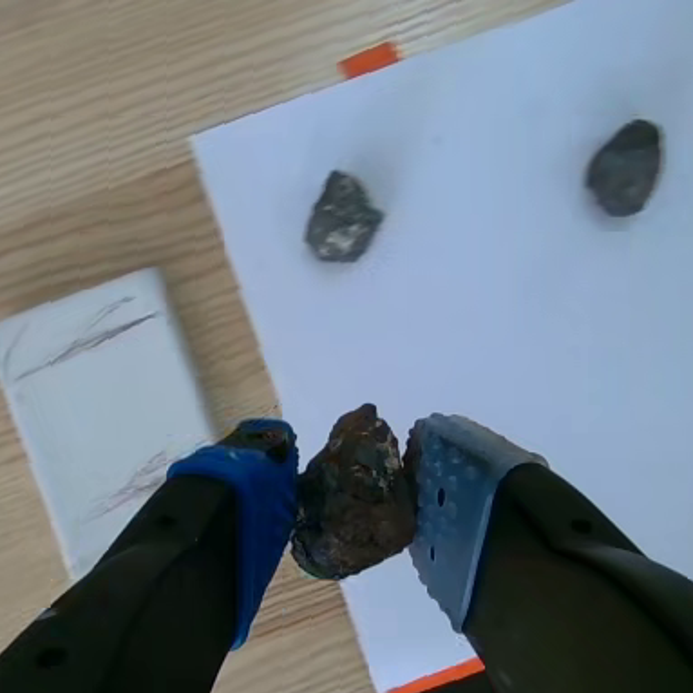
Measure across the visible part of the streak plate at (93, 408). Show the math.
Real span ≈ 6.0 cm
Opposite edges: (28, 452), (197, 391)
Apparent span = sqrt((197 - 28)^2 + (452 - 391)^2) = 180 px
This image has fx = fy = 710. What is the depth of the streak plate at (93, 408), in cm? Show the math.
Depth = focal length * real span / apparent span = 710 * 6.0 / 180 = 23.7 cm
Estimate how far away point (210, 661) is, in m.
0.108
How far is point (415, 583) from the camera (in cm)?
25.0
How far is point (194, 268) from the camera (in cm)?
24.7
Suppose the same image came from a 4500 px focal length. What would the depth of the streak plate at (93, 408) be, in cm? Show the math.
Depth = focal length * real span / apparent span = 4500 * 6.0 / 180 = 150.0 cm
